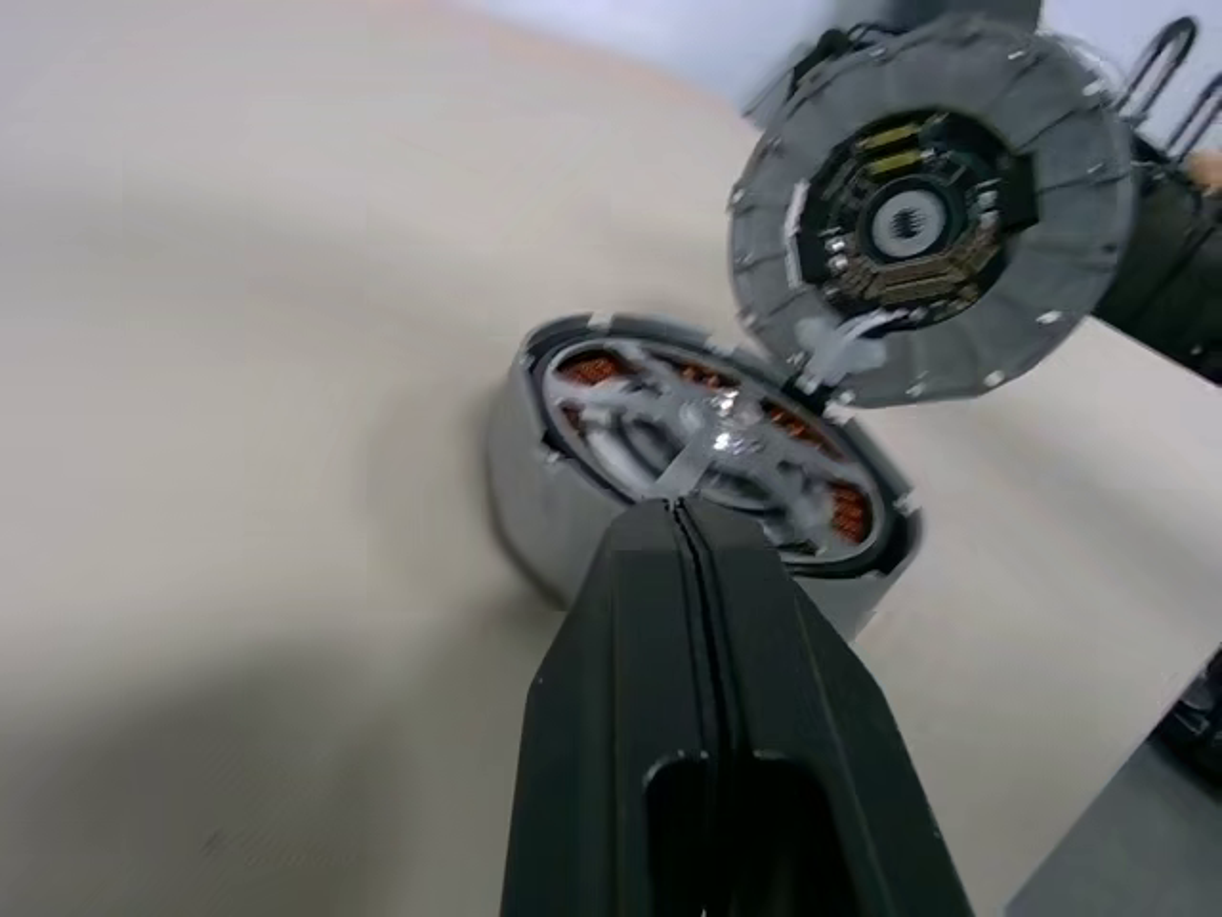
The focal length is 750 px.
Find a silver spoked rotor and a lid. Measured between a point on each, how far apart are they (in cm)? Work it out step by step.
Silver spoked rotor: at (663, 419), depth ≈ 16.2 cm
Lid: at (930, 205), depth ≈ 17.7 cm
Difference across the image ≈ 8.4 cm
Depth difference = 17.7 − 16.2 = 1.5 cm
Distance = √(difference across the image² + depth difference²) = √(8.4² + 1.5²) = 8.5 cm
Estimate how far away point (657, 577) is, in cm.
7.3
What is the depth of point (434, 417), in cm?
17.6
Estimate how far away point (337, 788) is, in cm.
10.2
